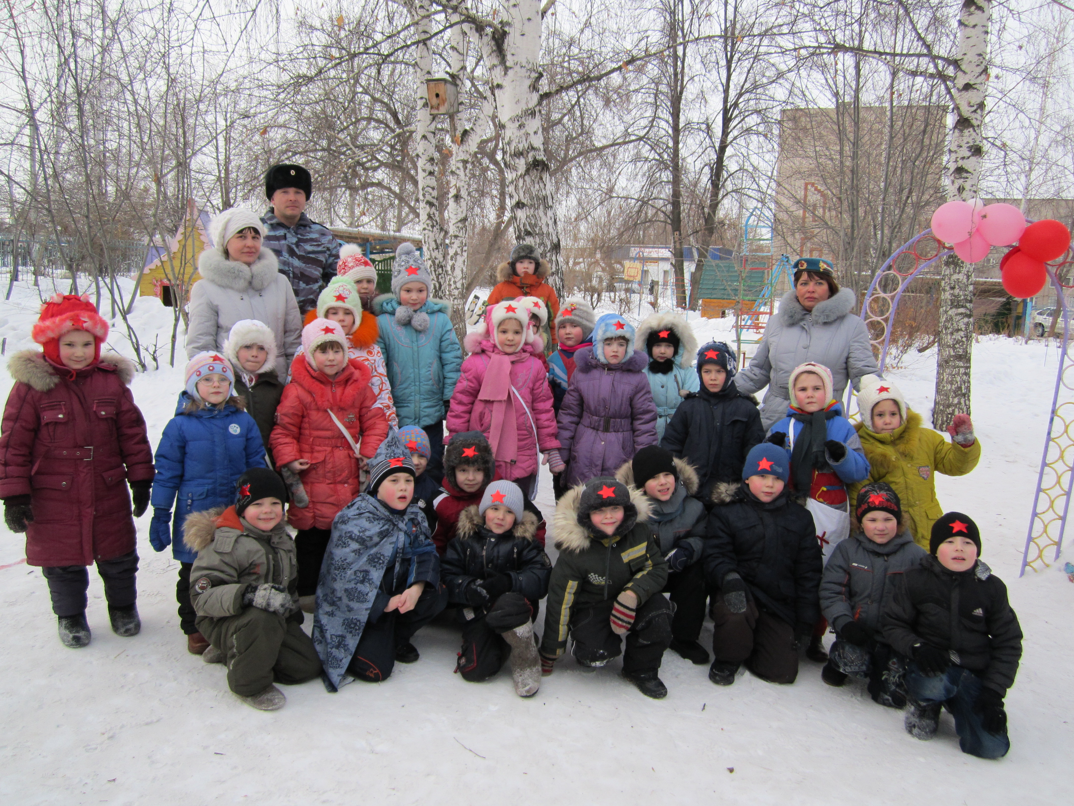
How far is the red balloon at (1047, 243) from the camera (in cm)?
387.3
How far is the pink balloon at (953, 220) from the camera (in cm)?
417.2
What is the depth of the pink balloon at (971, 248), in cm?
419.5
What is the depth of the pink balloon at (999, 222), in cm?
399.6
